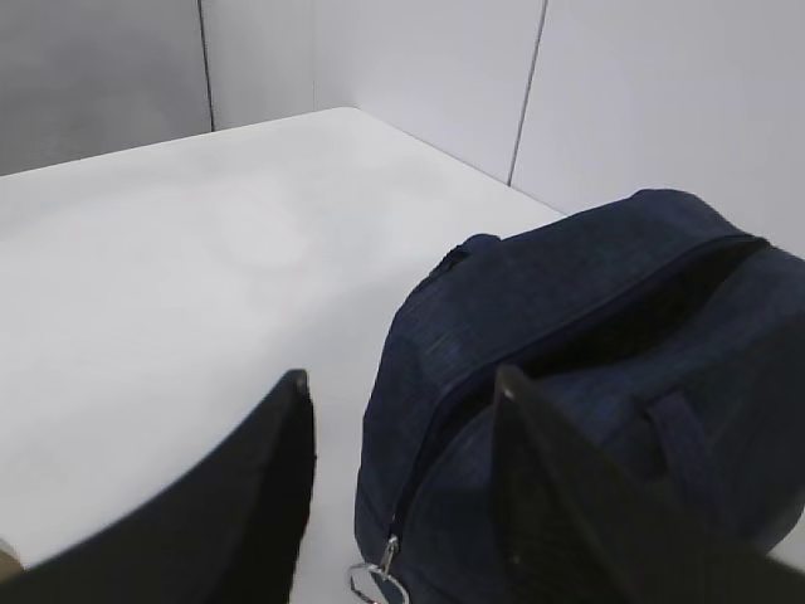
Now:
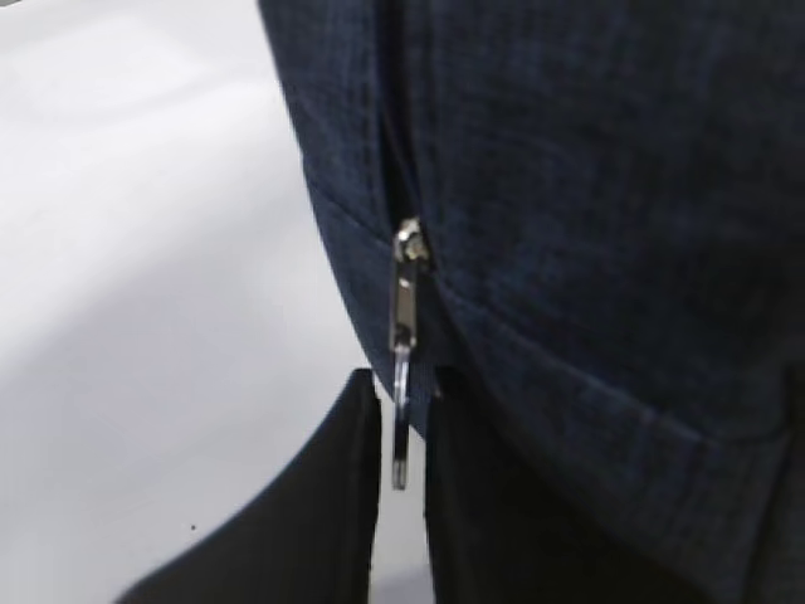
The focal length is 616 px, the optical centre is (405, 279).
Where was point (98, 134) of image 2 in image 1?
[205, 319]
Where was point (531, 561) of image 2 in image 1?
on the gripper
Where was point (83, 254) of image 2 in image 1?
[201, 421]
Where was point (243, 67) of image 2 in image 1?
[304, 278]
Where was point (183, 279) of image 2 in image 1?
hidden
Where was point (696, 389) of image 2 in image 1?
out of view
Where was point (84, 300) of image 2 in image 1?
[204, 456]
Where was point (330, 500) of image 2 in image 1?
on the gripper
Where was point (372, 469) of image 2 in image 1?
on the gripper
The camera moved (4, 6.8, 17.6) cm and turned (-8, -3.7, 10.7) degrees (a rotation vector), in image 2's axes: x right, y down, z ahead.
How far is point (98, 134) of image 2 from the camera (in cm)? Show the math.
In image 1: (205, 319)
Lens distortion: small
With the camera's turn undone = (205, 319) rotated by (8, 3.7, -10.7) degrees = (251, 265)
Parallax in x = 251 − 98 = 153 px
Pixels from centre = 251 − 405 = -154 px
Depth = (focal length × move right − pixels from centre × move ahead) / parallax = (616 × 4 − (-154) × 17.6) / 153 = (2464 − (-2710.4)) / 153 = 5174.4 / 153 = 33.8 cm
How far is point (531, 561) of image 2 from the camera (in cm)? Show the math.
In image 1: it moves with the camera, so can't triangulate
Depth by eye ≈ 6.2 cm
